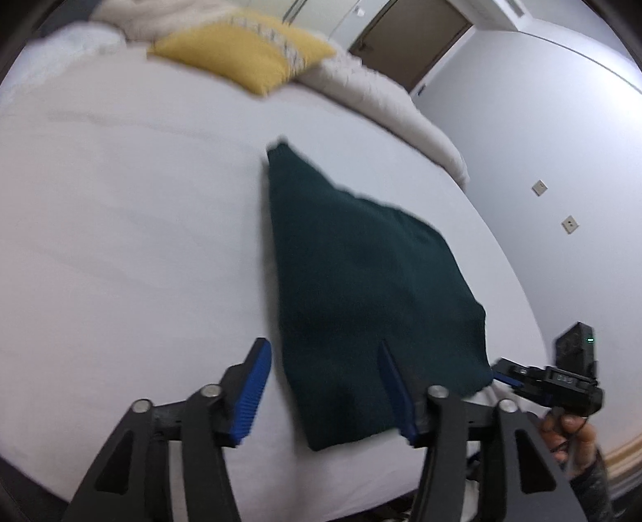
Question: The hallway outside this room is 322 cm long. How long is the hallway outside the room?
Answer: 322 cm

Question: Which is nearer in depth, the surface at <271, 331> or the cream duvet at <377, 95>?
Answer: the surface at <271, 331>

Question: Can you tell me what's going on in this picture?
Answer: A gripper with two black jaws and blue pads is held over a bed where a dark green piece of fabric lies, with a yellow cushion farther back and a hand holding another device at the right.

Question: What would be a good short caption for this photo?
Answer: A gripper reaches toward dark green fabric on a white bed.

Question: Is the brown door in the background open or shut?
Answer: It looks shut

